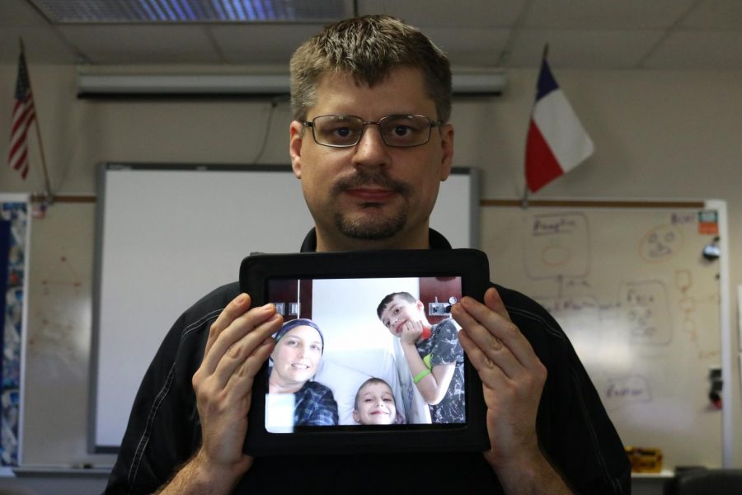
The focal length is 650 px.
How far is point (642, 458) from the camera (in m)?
2.920
